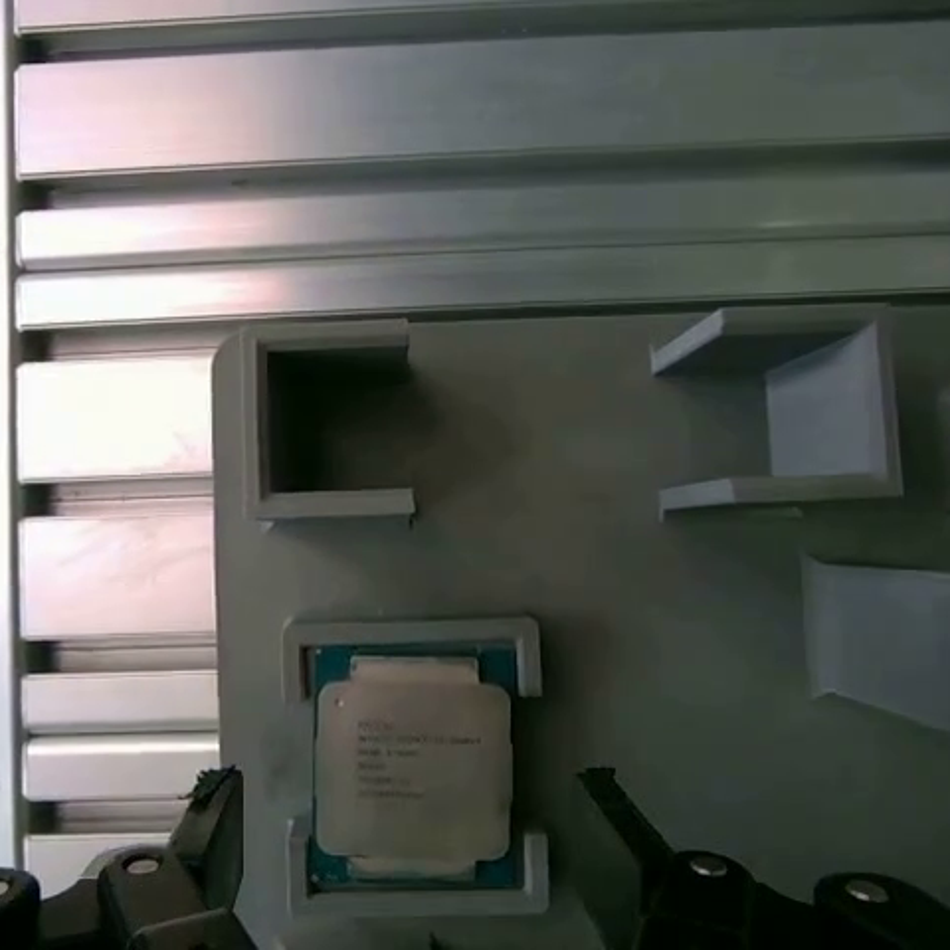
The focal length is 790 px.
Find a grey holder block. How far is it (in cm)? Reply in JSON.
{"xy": [822, 357], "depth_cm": 16.5}
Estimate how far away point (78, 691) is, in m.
0.197
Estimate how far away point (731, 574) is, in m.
0.187
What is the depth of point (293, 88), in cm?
20.3
